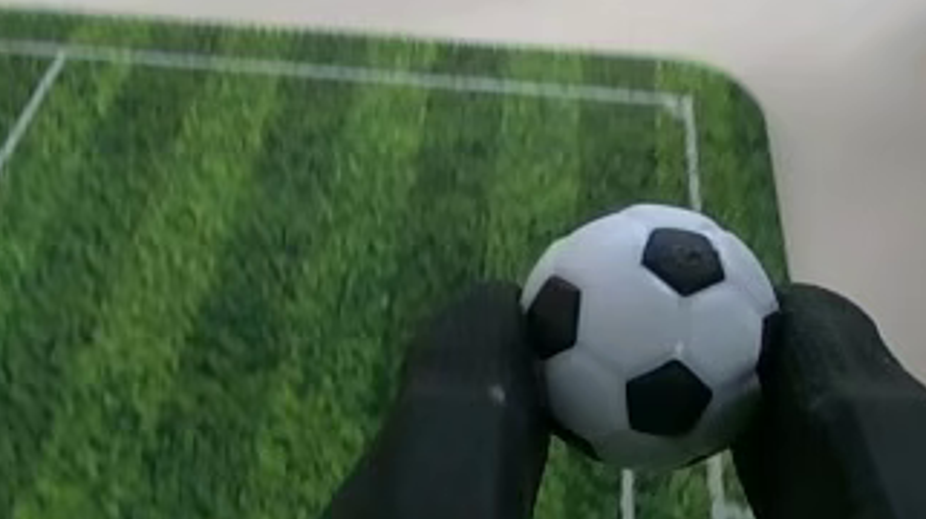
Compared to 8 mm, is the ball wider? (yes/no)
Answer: Yes
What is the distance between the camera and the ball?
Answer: Approx. 90 mm
